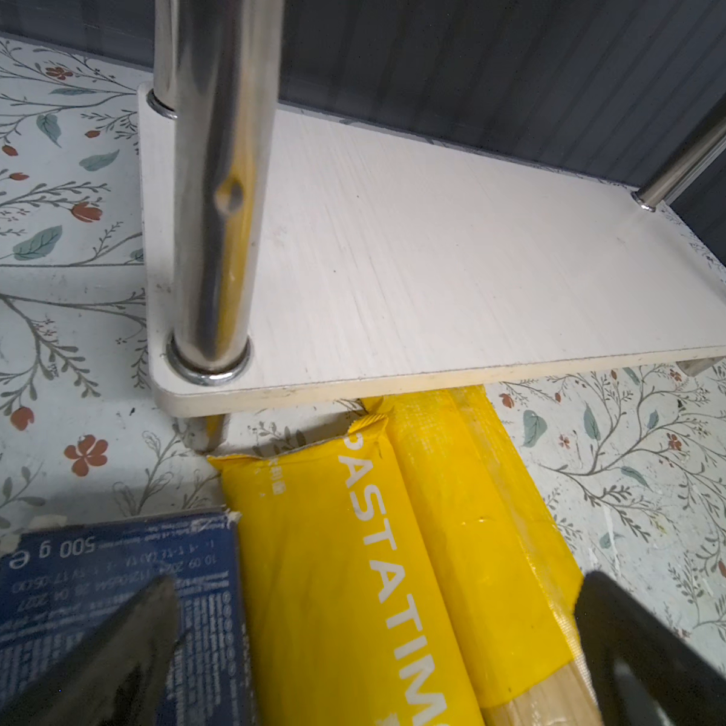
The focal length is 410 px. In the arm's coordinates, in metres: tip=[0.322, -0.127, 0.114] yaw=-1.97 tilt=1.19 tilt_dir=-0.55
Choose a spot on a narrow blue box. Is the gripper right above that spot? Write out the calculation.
Narrow blue box: pixel (110, 567)
Spot straight below the gripper: (306, 639)
Offset right in the picture ≈ -0.069 m
Offset up in the picture ≈ 0.014 m
Picture right, in the arm's axes = (cos(yaw), sin(yaw)) = (cos(-1.97), sin(-1.97)) = (-0.389, -0.921)
Picture up, in the arm's axes = (-sin(yaw), cos(yaw)) = (0.921, -0.389)
Move = offset right × picture right + offset up × picture up = -0.069 × (-0.389, -0.921) + 0.014 × (0.921, -0.389) = (0.040, 0.058) m
Target = tip + move = (0.322, -0.127) + (0.040, 0.058) = (0.362, -0.069) m
Length of the move = √(0.040² + 0.058²) = 0.070 m
Lined up (within 0.02 m)? 0.070 ≥ 0.02, so no
